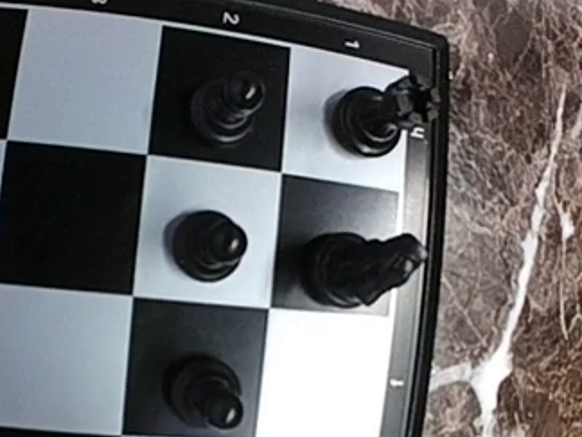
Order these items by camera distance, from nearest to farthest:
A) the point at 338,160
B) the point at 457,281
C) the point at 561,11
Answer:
the point at 338,160
the point at 457,281
the point at 561,11

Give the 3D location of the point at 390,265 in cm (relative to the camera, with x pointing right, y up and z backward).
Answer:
(2.0, -0.9, -12.1)

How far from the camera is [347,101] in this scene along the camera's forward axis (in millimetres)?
146

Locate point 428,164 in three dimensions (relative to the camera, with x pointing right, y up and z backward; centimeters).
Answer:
(3.6, 1.4, -15.9)

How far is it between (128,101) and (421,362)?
96mm

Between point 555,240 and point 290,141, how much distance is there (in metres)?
0.10

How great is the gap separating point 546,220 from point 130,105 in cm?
13.6

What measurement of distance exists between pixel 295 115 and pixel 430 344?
0.07 m

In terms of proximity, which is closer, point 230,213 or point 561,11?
point 230,213

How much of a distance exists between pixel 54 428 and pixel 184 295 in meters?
0.04

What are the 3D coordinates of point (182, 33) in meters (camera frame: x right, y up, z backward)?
(-0.025, 0.044, -0.139)

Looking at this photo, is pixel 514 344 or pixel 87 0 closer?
pixel 87 0

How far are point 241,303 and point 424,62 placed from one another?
0.264ft

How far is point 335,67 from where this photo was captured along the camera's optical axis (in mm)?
152

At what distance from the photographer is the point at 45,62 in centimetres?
12.8

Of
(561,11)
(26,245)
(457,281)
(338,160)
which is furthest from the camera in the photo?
(561,11)

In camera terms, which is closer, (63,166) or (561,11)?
(63,166)

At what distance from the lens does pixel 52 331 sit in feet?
0.41

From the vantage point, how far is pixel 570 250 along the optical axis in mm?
196

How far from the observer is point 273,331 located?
14.1 cm

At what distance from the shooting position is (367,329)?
14.9 centimetres

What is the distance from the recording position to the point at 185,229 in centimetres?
13.2

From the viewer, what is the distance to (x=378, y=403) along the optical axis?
0.15 m
